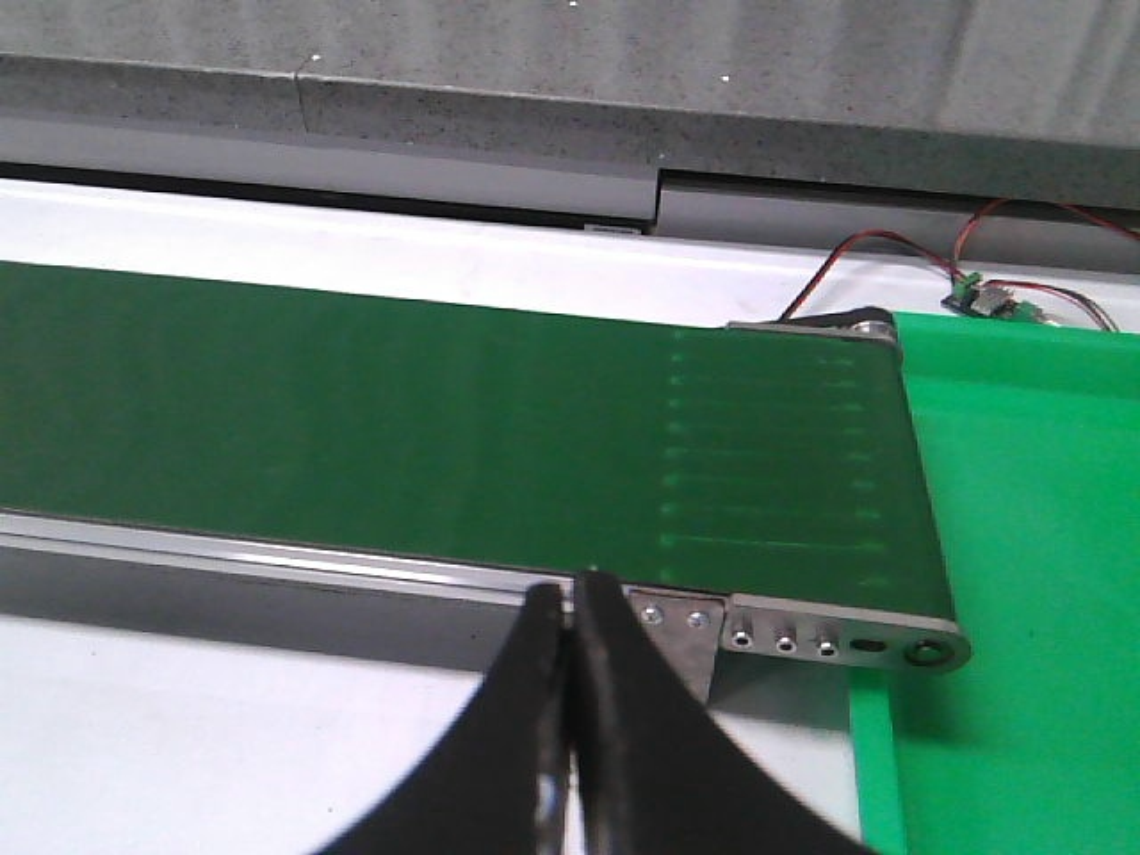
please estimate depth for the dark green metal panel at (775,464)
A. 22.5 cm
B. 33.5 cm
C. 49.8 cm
B.

